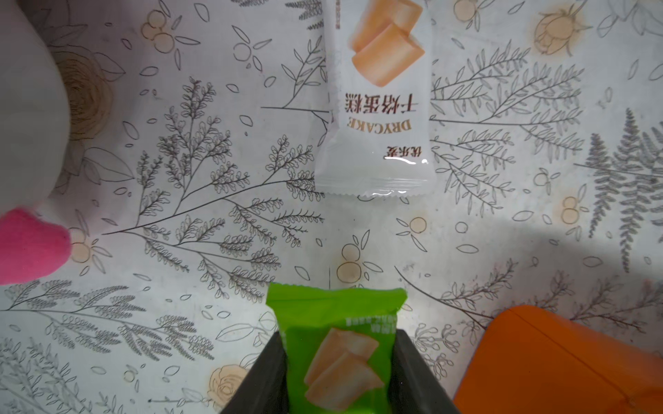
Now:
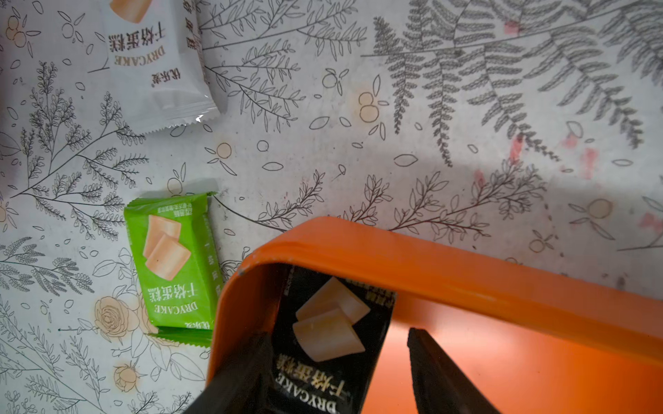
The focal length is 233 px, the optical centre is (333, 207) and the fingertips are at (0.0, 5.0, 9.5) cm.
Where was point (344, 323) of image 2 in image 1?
out of view
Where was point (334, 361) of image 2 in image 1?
out of view
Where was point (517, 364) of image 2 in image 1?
out of view
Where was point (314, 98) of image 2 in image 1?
[523, 192]
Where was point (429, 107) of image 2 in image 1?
[621, 220]
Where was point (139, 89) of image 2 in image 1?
[363, 156]
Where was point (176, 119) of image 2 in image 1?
[382, 189]
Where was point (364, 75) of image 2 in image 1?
[572, 181]
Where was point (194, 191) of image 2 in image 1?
[375, 262]
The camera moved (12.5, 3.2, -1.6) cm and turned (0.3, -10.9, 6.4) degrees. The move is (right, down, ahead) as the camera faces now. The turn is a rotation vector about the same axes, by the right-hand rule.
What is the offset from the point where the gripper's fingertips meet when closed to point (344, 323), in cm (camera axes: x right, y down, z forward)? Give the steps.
In image 1: out of view, so can't triangulate
Depth: about 8.9 cm
Right of the camera: about 0.4 cm
Down from the camera: about 4.2 cm
From the fingertips = (right, down, depth) - fingertips = (0.4, 4.2, 8.9) - (0.0, 5.0, 9.5) = (0.4, -0.8, -0.6) cm
Is that point where the fingertips would close? maybe
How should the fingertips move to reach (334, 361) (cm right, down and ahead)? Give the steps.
In image 1: out of view, so can't triangulate
Depth: about 8.9 cm
Right of the camera: about 0.0 cm
Down from the camera: about 5.5 cm
From the fingertips = (right, down, depth) - fingertips = (0.0, 5.5, 8.9) - (0.0, 5.0, 9.5) = (0.0, 0.5, -0.6) cm
Is that point where the fingertips would close? yes
